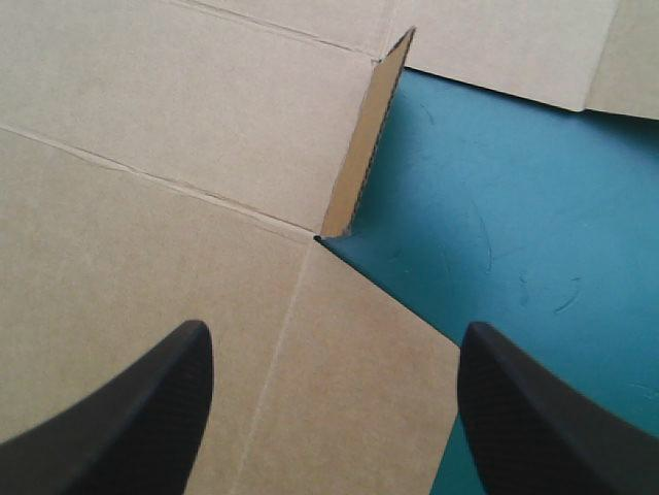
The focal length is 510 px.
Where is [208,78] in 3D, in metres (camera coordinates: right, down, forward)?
(-0.067, -0.081, 0.285)

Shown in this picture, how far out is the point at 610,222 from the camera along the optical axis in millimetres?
251

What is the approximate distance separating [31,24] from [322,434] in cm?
29.0

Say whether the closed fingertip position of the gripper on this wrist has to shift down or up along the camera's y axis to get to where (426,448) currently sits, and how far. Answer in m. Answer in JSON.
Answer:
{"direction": "down", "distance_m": 0.083}

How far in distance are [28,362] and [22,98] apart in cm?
15.5

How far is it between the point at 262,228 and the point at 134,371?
0.187 metres

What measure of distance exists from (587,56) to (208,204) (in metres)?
0.209

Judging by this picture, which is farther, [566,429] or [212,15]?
[212,15]

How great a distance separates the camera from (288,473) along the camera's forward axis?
0.274m

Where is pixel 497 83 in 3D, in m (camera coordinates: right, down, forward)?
(0.086, -0.071, 0.260)

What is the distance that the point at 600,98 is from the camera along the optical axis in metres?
0.244

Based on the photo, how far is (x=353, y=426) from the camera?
26.9 centimetres

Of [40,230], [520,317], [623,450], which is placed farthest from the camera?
[40,230]

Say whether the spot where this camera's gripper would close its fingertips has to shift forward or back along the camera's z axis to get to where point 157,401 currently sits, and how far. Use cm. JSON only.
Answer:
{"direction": "back", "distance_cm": 3.4}

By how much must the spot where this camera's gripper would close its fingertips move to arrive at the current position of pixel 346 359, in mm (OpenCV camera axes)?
(8, 40, 148)

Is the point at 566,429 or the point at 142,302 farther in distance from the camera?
the point at 142,302

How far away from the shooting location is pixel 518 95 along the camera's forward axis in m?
0.258

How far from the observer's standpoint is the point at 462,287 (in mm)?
262

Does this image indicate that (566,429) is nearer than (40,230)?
Yes

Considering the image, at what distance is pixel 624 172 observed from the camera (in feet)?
0.823

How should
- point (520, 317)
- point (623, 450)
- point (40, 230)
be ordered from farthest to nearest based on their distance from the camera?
point (40, 230) > point (520, 317) > point (623, 450)

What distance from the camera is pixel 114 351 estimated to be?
0.291 meters

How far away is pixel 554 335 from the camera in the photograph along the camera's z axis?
0.255 meters

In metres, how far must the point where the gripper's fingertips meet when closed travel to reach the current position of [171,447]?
0.042

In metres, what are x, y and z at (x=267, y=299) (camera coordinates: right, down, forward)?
(-0.033, 0.041, 0.277)

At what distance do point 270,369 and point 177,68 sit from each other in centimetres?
17.5

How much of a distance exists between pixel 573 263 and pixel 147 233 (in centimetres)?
22.7
